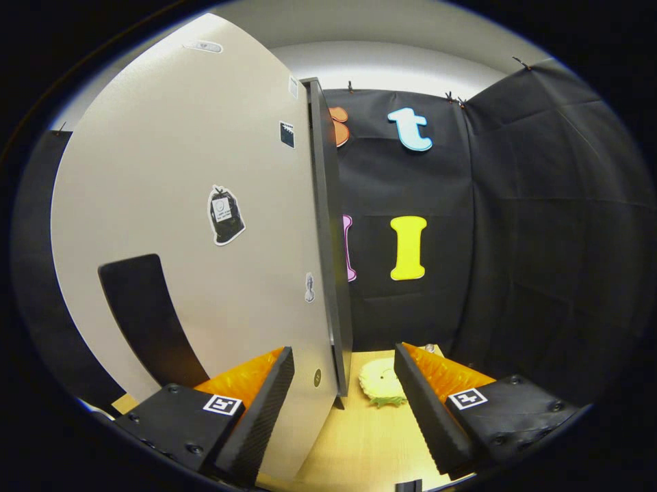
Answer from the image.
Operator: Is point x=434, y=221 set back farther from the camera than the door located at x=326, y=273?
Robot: Yes.
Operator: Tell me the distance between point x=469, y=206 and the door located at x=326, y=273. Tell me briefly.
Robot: I'd say 791 millimetres.
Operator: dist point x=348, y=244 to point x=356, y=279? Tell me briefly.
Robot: Looks like 163 millimetres.
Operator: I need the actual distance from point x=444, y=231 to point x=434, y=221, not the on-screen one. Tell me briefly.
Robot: I'd say 71 millimetres.
